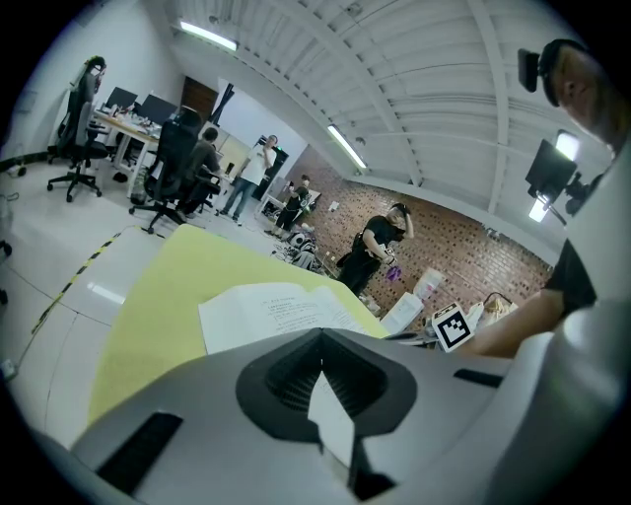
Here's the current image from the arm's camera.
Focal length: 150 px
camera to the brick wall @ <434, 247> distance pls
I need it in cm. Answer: approx. 212 centimetres
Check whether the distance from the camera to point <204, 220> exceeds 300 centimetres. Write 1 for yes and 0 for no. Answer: 0
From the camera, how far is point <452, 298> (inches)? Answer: approx. 67 inches
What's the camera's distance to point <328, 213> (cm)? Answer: approx. 422 centimetres
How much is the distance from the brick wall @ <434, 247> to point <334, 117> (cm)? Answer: approx. 313 centimetres
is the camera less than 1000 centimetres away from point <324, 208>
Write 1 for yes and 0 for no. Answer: 1
